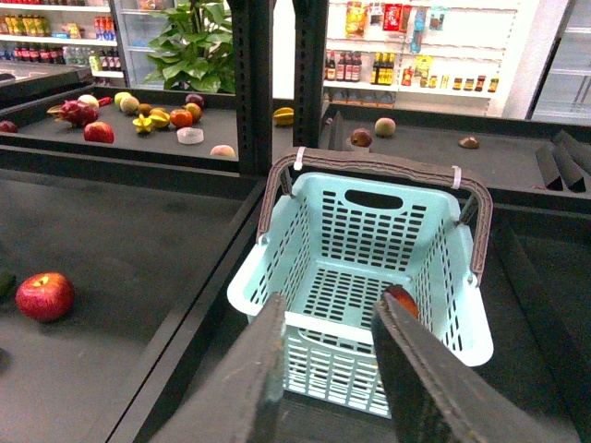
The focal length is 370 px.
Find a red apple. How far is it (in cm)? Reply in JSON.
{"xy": [46, 294], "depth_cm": 58.3}
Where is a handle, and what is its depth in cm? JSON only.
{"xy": [374, 163], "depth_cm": 46.5}
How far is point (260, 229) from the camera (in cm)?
49.3
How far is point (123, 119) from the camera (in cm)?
158.1
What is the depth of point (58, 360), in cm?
54.1
